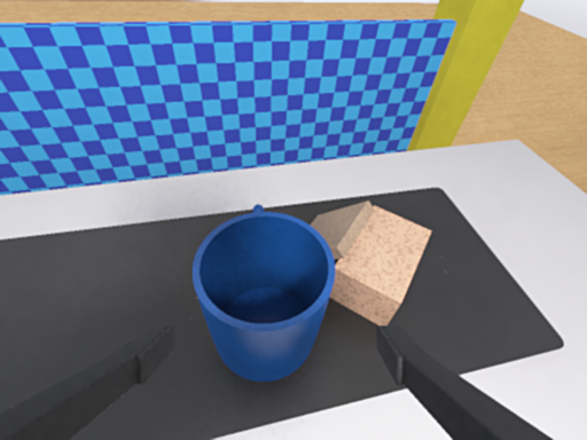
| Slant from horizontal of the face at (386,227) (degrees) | 0 |
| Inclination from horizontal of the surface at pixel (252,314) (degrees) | 0 |
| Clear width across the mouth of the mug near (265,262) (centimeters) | 9 |
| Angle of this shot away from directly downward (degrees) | 43 |
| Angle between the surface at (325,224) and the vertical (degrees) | 44 |
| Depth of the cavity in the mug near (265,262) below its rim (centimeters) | 11 |
